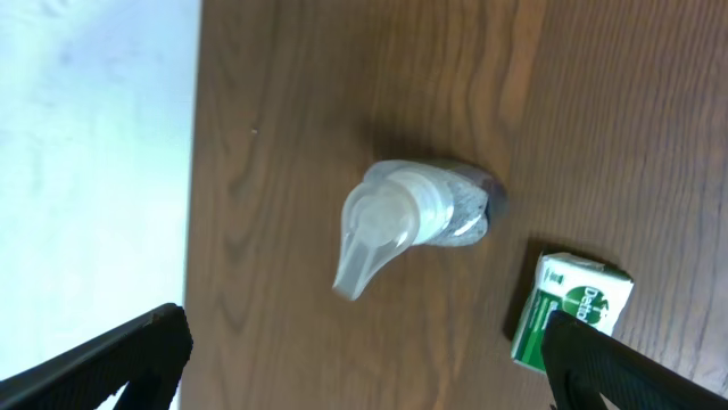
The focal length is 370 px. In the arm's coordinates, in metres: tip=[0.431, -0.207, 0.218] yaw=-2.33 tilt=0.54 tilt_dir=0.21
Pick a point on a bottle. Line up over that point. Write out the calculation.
Bottle: pixel (430, 203)
Spot straight below the gripper: (461, 238)
Offset right in the picture ≈ -0.009 m
Offset up in the picture ≈ 0.023 m
Picture right, in the arm's axes = (cos(yaw), sin(yaw)) = (cos(-2.33), sin(-2.33)) = (-0.688, -0.725)
Picture up, in the arm's axes = (-sin(yaw), cos(yaw)) = (0.725, -0.688)
Move = offset right * picture right + offset up * picture up = -0.009 * (-0.688, -0.725) + 0.023 * (0.725, -0.688) = (0.023, -0.009) m
Goal = tip + move = (0.431, -0.207) + (0.023, -0.009) = (0.454, -0.216) m
Length of the move = sqrt(0.023^2 + (-0.009)^2) = 0.025 m
Lined up to begin with (within 0.02 m)? 0.025 >= 0.02, so no
